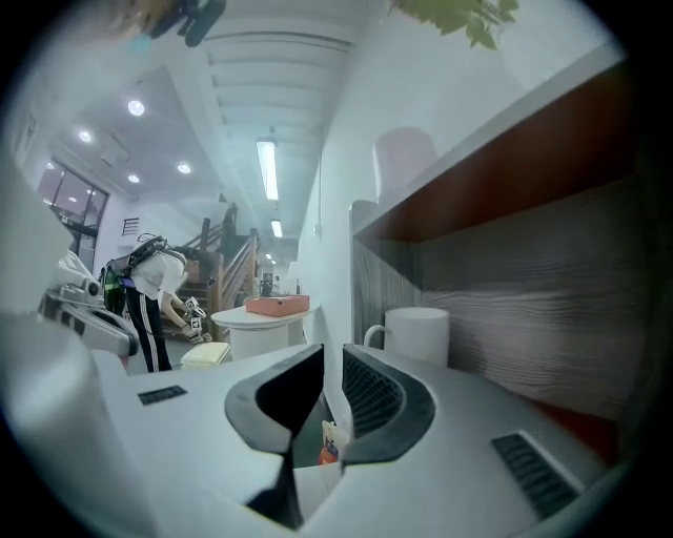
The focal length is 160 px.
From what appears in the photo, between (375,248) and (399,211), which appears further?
(375,248)

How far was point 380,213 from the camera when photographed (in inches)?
6.56

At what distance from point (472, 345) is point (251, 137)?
8.743 ft

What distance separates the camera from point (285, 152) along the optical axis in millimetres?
1947

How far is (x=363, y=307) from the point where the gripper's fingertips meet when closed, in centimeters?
13.7

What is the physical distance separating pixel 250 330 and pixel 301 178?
8.677 ft

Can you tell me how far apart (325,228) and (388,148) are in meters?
1.05

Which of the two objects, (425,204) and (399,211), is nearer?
(425,204)

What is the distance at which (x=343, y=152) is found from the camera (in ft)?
2.56

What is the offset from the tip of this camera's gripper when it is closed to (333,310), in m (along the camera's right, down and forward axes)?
(-0.009, 0.195, 0.792)

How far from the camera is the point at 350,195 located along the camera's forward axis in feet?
2.21

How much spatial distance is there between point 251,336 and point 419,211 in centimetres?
75.1

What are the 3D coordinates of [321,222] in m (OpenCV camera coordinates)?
(-0.138, -0.408, 1.394)

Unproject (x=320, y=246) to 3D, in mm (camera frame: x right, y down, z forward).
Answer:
(-142, -183, 1359)

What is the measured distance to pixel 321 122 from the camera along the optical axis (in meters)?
1.48

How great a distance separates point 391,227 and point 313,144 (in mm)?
2312

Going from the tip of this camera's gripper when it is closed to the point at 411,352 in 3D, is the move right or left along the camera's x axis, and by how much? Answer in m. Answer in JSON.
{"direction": "right", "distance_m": 0.092}

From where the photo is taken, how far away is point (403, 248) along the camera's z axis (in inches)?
10.39

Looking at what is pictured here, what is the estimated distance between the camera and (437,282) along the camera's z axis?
0.23 meters

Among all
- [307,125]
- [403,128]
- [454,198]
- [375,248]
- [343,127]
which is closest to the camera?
[454,198]

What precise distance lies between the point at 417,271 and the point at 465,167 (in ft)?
0.70

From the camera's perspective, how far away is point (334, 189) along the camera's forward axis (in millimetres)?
945

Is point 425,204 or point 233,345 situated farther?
point 233,345

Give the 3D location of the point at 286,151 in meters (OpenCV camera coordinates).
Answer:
(-0.717, -1.661, 1.930)

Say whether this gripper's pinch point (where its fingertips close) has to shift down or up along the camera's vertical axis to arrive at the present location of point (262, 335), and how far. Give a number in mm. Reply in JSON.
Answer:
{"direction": "down", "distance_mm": 250}

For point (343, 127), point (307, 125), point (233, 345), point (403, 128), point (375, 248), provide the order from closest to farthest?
point (403, 128) < point (375, 248) < point (233, 345) < point (343, 127) < point (307, 125)

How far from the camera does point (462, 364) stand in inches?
6.70
